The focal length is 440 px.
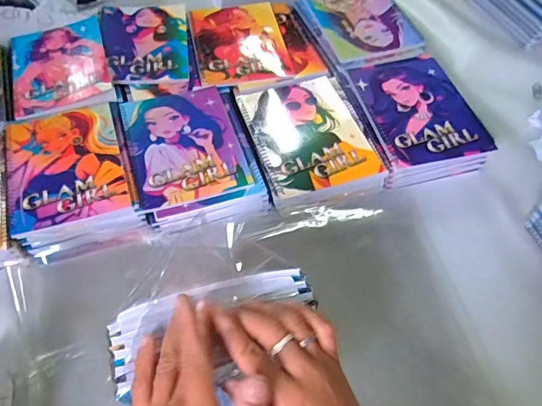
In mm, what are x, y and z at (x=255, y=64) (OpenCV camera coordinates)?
(-27, -219, 698)

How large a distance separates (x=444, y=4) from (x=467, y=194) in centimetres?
44.4

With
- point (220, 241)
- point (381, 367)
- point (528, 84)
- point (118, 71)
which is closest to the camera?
point (381, 367)

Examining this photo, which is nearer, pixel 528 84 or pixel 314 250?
pixel 314 250

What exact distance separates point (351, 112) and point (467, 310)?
31.1cm

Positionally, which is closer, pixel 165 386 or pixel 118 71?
pixel 165 386

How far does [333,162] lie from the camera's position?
592 millimetres

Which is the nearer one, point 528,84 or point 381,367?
point 381,367

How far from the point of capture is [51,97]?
63.3cm

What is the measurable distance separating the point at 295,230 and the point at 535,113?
0.432m

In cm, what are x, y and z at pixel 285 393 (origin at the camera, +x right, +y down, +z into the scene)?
(0.9, 12.1, 27.4)

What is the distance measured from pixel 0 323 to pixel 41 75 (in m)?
0.381

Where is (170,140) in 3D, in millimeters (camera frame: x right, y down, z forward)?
(-140, -87, 602)

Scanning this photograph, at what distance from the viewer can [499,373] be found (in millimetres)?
497

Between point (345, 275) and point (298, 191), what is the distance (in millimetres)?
126

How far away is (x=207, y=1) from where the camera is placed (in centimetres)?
89.1

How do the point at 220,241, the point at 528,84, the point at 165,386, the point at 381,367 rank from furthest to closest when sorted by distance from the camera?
the point at 528,84
the point at 220,241
the point at 381,367
the point at 165,386

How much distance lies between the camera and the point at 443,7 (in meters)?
0.877

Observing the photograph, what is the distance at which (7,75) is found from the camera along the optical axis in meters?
0.668

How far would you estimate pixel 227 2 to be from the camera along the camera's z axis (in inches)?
32.28

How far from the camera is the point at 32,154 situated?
0.573 metres

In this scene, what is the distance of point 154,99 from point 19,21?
0.958 feet

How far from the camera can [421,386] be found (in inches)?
19.44
